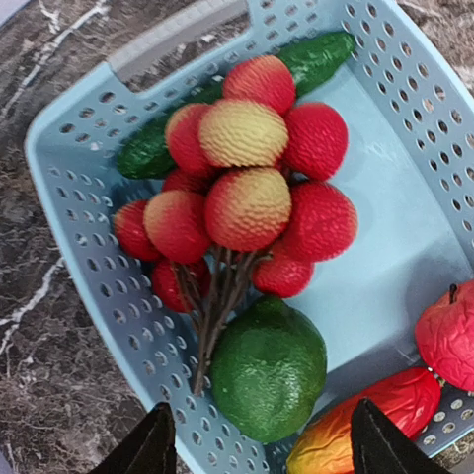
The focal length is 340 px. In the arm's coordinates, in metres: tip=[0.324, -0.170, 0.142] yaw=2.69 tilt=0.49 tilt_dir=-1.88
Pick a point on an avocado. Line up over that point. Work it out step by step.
Avocado: pixel (268, 370)
Going straight down, the gripper lands at: (273, 358)
Error right in the image ≈ -0.003 m
Error up in the image ≈ -0.007 m
Image right, in the arm's axes = (cos(yaw), sin(yaw)) = (cos(2.69), sin(2.69)) = (-0.900, 0.436)
Image up, in the arm's axes = (-sin(yaw), cos(yaw)) = (-0.436, -0.900)
Move = error right × image right + error up × image up = -0.003 × (-0.900, 0.436) + (-0.007) × (-0.436, -0.900) = (0.006, 0.005) m
Target = tip + move = (0.324, -0.170) + (0.006, 0.005) = (0.330, -0.165) m
Distance to move = √(0.006² + 0.005²) = 0.008 m
Already lined up (within 0.02 m)? 0.008 < 0.02, so yes
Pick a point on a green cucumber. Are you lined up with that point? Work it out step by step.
Green cucumber: pixel (311, 59)
Going straight down, the gripper lands at: (273, 358)
Error right in the image ≈ 0.025 m
Error up in the image ≈ 0.166 m
Image right, in the arm's axes = (cos(yaw), sin(yaw)) = (cos(2.69), sin(2.69)) = (-0.900, 0.436)
Image up, in the arm's axes = (-sin(yaw), cos(yaw)) = (-0.436, -0.900)
Move = error right × image right + error up × image up = 0.025 × (-0.900, 0.436) + 0.166 × (-0.436, -0.900) = (-0.095, -0.139) m
Target = tip + move = (0.324, -0.170) + (-0.095, -0.139) = (0.229, -0.309) m
Distance to move = √((-0.095)² + (-0.139)²) = 0.168 m
Lined up (within 0.02 m)? 0.168 ≥ 0.02, so no
